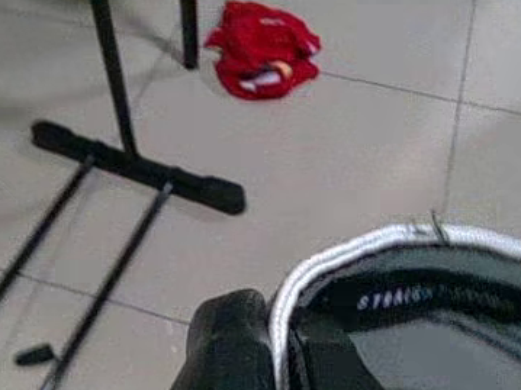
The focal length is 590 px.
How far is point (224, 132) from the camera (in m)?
1.039
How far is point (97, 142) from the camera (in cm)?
98.9
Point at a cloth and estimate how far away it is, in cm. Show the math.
Position in the image: (267, 45)
Edge pixels: (208, 39), (318, 70)
Apparent size = sqrt((318 - 208)^2 + (70 - 39)^2) = 114 px
Actual size ≈ 22.2 cm
Depth = focal length * actual size / apparent size = 590 * 22.2 / 114 = 114.9 cm
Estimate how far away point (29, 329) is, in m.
0.873
